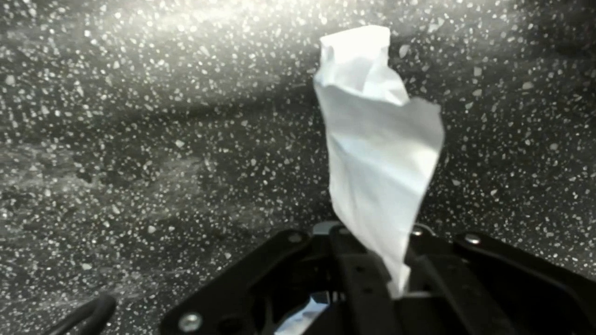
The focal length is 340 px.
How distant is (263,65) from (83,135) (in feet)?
0.317

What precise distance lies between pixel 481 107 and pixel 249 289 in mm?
134

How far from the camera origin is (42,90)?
0.163m

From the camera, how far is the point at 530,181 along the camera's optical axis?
169 mm

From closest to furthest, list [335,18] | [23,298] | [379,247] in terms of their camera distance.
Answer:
[379,247], [335,18], [23,298]

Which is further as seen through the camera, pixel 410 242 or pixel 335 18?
pixel 335 18

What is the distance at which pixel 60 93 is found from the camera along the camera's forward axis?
0.163 m

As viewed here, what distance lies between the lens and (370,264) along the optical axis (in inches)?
3.75

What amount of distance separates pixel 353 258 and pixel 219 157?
96mm

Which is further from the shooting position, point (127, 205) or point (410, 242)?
point (127, 205)

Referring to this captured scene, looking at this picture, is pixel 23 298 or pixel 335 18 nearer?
pixel 335 18

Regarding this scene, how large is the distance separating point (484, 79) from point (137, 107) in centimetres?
16.2

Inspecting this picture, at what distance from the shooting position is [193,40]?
154mm

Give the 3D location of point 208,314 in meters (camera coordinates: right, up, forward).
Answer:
(-0.022, -0.035, 0.082)

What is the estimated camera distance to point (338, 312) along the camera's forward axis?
0.272 feet

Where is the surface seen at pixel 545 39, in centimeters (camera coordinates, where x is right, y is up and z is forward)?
(10.7, 5.7, 14.9)

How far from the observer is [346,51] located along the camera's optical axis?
5.94 inches

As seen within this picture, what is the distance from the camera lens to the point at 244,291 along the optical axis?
0.091 meters

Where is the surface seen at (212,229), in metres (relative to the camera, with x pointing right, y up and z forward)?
(-0.047, -0.032, 0.184)

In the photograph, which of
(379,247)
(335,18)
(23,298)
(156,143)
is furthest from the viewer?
(23,298)

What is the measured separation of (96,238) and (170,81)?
0.099 metres

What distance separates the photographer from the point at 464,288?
0.276 feet

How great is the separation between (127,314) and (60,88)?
0.132 m
